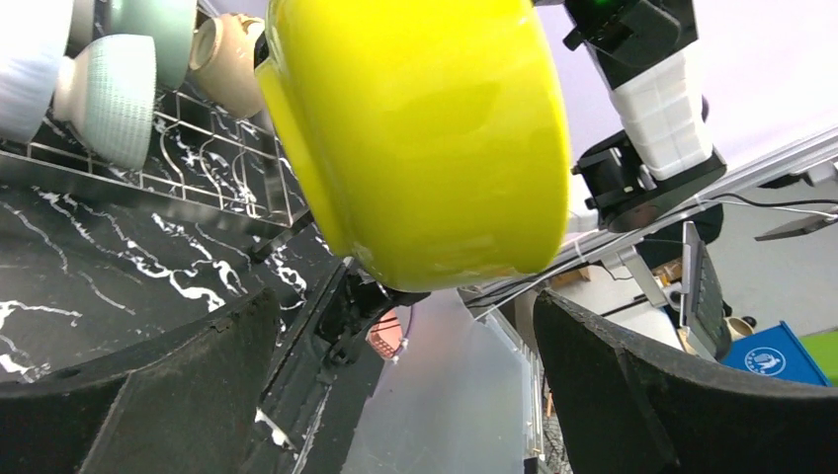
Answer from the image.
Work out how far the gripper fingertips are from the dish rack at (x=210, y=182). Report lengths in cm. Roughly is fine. About 43 cm.
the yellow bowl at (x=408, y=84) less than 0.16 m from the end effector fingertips yes
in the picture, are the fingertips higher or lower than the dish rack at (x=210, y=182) Lower.
